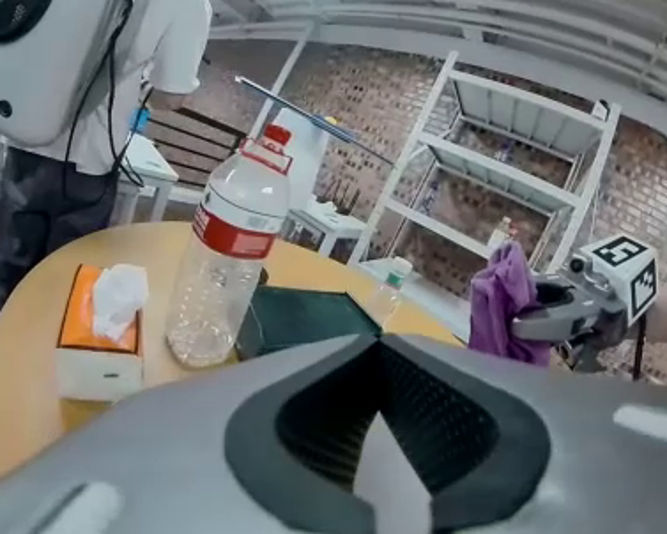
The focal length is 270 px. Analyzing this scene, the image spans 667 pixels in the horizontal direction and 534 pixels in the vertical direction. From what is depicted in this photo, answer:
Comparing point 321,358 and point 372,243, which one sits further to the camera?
point 372,243

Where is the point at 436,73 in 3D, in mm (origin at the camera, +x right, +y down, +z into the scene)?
(886, -1696, 1837)

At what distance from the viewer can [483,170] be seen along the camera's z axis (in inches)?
56.80

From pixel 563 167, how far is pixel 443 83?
3.439ft

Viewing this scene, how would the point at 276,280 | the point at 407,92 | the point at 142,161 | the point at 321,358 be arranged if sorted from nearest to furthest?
the point at 321,358, the point at 276,280, the point at 142,161, the point at 407,92

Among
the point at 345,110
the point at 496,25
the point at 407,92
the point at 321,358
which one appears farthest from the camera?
the point at 345,110

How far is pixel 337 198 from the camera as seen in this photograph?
2.419 meters

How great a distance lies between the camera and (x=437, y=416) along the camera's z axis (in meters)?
0.079

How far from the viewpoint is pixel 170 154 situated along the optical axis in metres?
2.613

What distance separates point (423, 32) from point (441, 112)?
39.06 inches

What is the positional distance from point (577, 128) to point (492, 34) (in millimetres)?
1250

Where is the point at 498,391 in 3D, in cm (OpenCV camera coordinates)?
(4.4, 3.7, 6.5)

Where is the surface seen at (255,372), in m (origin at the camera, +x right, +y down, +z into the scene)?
(-0.025, 0.034, 0.086)

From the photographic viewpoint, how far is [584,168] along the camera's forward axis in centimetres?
120.7

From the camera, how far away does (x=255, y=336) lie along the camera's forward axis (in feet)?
1.291

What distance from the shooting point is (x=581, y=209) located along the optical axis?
0.915 metres

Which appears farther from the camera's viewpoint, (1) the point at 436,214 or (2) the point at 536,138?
(1) the point at 436,214

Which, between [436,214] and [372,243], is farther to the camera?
[372,243]

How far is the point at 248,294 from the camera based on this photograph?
14.86 inches

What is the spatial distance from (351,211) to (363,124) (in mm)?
872

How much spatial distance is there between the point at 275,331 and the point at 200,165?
313.1cm

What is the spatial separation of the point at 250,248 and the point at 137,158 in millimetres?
1075

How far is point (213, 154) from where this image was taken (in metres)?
2.920
